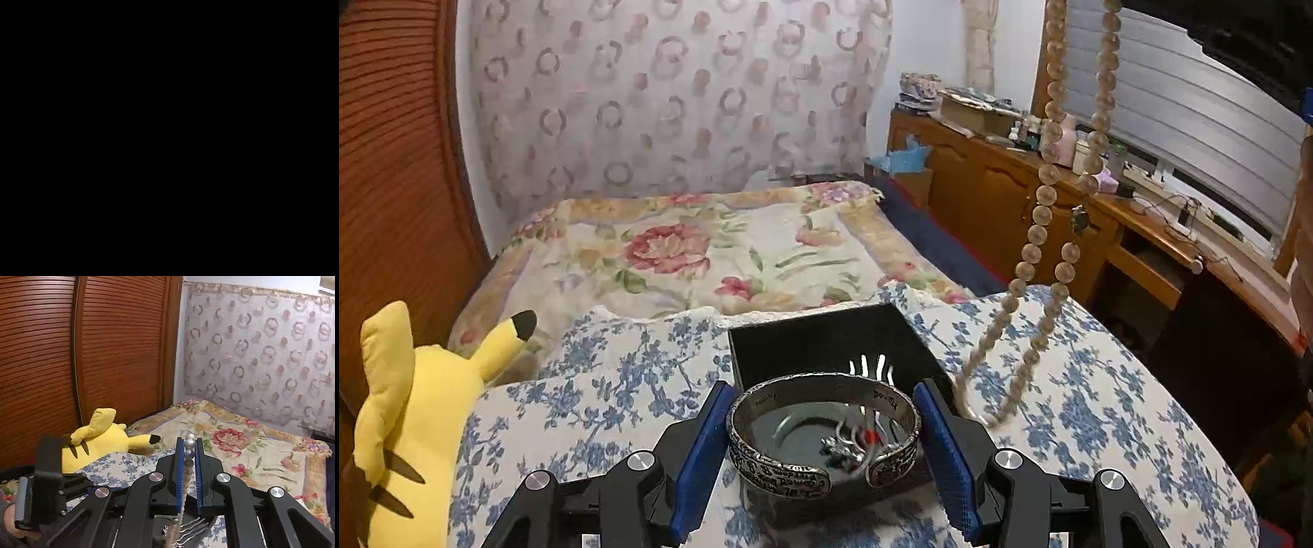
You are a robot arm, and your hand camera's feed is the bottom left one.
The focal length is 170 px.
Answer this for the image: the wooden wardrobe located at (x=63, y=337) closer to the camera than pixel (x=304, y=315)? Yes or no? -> yes
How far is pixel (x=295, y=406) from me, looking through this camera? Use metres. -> around 1.574m
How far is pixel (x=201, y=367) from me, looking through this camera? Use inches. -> around 85.6in
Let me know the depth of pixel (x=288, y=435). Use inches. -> around 42.9in
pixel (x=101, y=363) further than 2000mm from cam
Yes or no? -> no
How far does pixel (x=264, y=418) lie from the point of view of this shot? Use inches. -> around 73.4in
